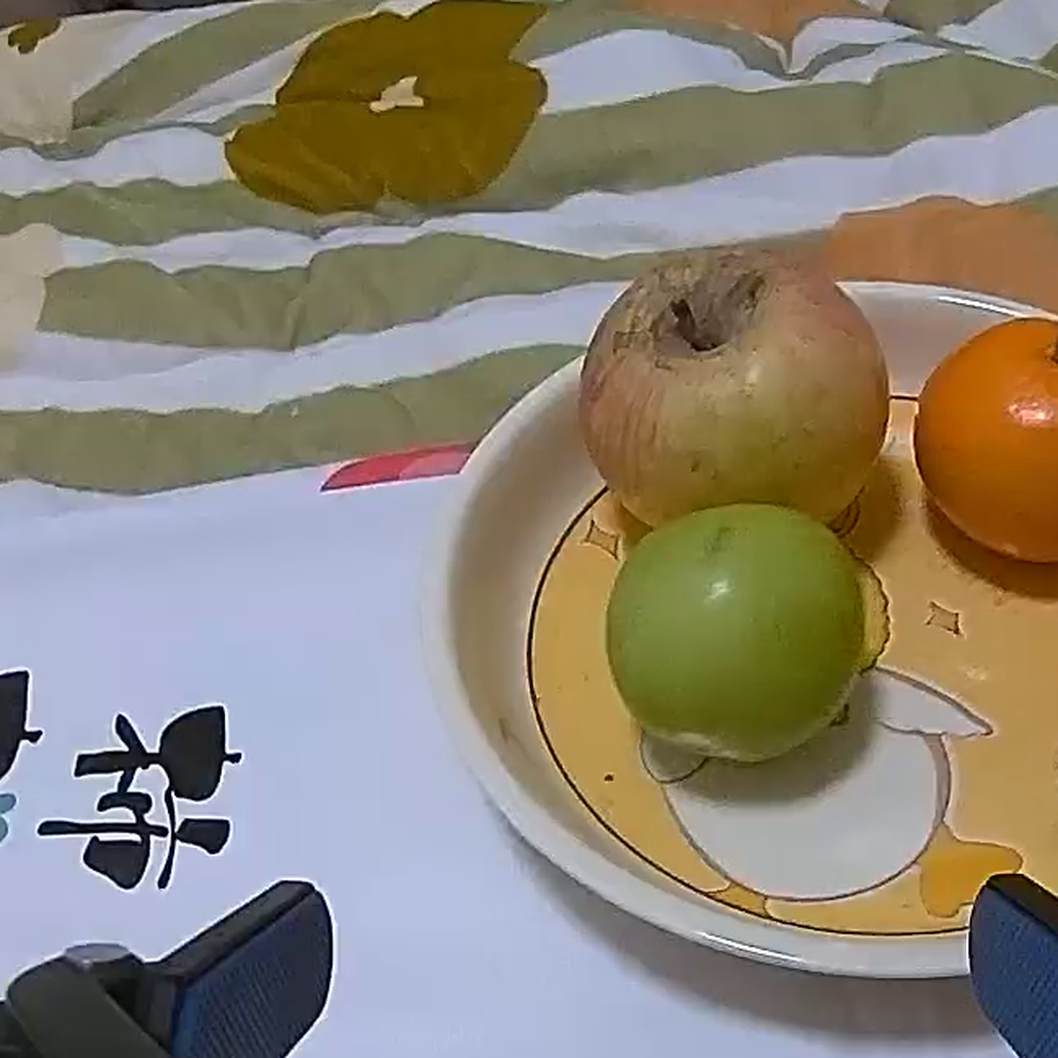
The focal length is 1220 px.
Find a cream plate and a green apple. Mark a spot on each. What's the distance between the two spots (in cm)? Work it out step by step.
Cream plate: pixel (970, 760), depth ≈ 25.4 cm
Green apple: pixel (734, 620), depth ≈ 23.2 cm
Offset in the image plane ≈ 6.1 cm
Depth offset = 25.4 - 23.2 = 2.2 cm
Total distance = √(offset in the image plane² + depth offset²) = √(6.1² + 2.2²) = 6.5 cm
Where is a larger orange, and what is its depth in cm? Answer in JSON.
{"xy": [1042, 429], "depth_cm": 26.0}
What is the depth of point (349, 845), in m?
0.262
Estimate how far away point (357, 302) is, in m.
0.723
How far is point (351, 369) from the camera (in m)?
0.686
